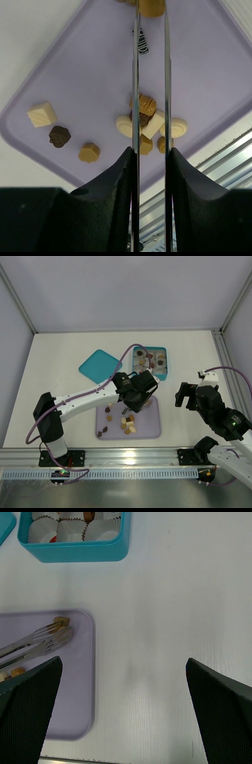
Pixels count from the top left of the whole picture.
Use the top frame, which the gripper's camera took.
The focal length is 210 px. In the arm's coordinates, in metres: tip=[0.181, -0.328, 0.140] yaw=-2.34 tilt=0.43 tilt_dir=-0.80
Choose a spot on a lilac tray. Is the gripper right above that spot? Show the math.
Lilac tray: pixel (208, 68)
Going straight down, the gripper lands at: (151, 103)
Offset right in the image ≈ 0.069 m
Offset up in the image ≈ 0.038 m
Image right, in the arm's axes = (cos(yaw), sin(yaw)) = (cos(-2.34), sin(-2.34)) = (-0.696, -0.718)
Image up, in the arm's axes = (-sin(yaw), cos(yaw)) = (0.718, -0.696)
Move = offset right × image right + offset up × image up = 0.069 × (-0.696, -0.718) + 0.038 × (0.718, -0.696) = (-0.021, -0.076) m
New position = tip + move = (0.181, -0.328) + (-0.021, -0.076) = (0.160, -0.404) m
Length of the move = √((-0.021)² + (-0.076)²) = 0.079 m
Lined up (within 0.02 m)? 0.079 ≥ 0.02, so no
